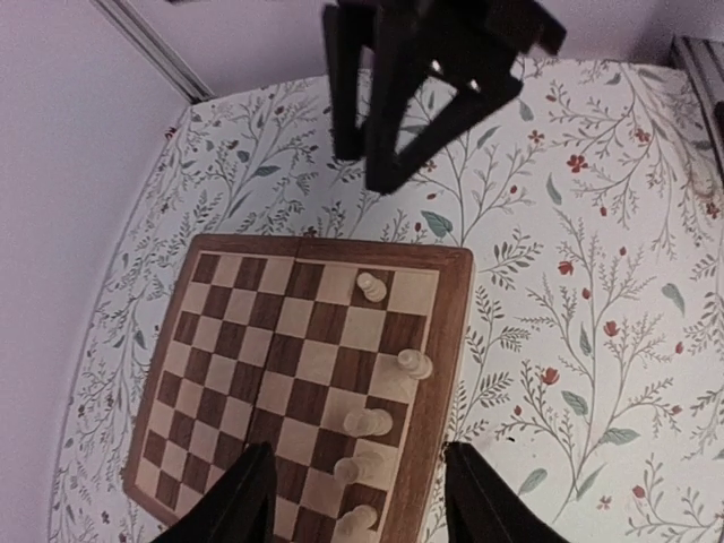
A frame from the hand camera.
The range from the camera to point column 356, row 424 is twenty-five centimetres.
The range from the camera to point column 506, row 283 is twenty-seven centimetres.
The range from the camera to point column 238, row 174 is forty-four centimetres.
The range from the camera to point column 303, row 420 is twenty-six centimetres.
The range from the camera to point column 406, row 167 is seventeen centimetres.
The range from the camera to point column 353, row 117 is eighteen centimetres.
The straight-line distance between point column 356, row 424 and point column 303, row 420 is four centimetres.
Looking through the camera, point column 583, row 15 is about thirty-one centimetres away.
